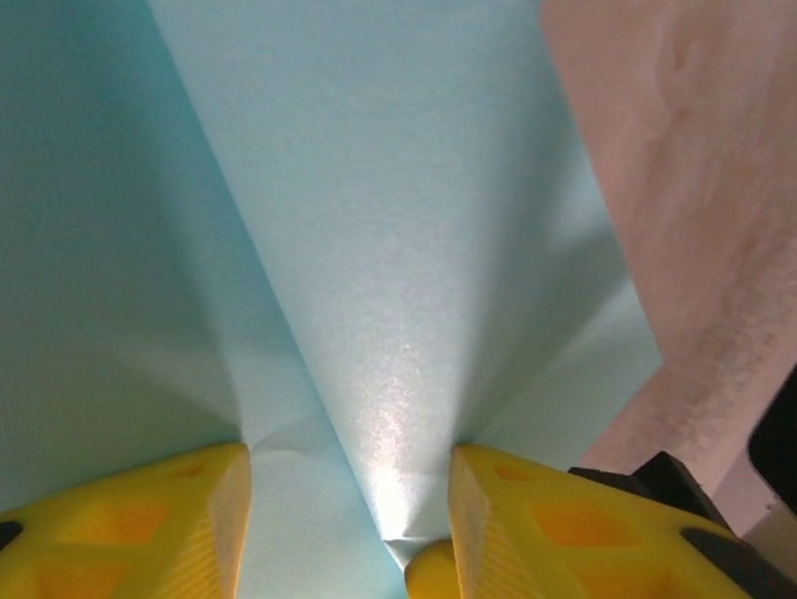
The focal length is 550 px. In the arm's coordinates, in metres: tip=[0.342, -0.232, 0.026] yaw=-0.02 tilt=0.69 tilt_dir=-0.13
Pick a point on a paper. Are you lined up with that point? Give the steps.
Paper: pixel (325, 182)
Where the gripper would land, going straight down: (314, 435)
Gap right in the picture: about 0.003 m
Gap up in the picture: about 0.049 m
Picture right, in the arm's axes = (cos(yaw), sin(yaw)) = (cos(-0.02), sin(-0.02)) = (1.000, -0.020)
Picture up, in the arm's axes = (-sin(yaw), cos(yaw)) = (0.020, 1.000)
Move = gap right * picture right + gap up * picture up = 0.003 * (1.000, -0.020) + 0.049 * (0.020, 1.000) = (0.004, 0.049) m
Target = tip + move = (0.342, -0.232) + (0.004, 0.049) = (0.346, -0.183) m
Length of the move = sqrt(0.004^2 + 0.049^2) = 0.049 m
Lined up (within 0.02 m)? 0.049 >= 0.02, so no
